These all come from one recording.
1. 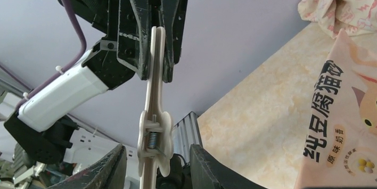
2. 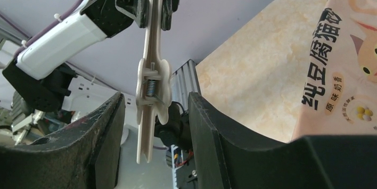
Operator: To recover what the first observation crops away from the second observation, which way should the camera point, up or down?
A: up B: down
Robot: B: down
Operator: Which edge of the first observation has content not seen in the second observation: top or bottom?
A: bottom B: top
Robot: B: top
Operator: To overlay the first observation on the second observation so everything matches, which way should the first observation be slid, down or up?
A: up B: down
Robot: A: up
